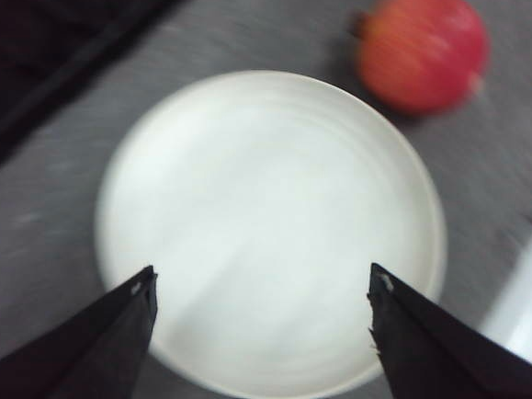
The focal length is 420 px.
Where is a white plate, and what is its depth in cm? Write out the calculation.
Location: (262, 187)
Endpoints: (168, 366), (366, 104)
Span in the image = sqrt((366 - 168)**2 + (366 - 104)**2) = 328 px
True span ~ 20.6 cm
Depth = focal length * true span / span in the image = 420 * 20.6 / 328 = 26.4 cm
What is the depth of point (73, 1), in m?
0.305
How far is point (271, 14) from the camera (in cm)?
34.4
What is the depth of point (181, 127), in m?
0.287
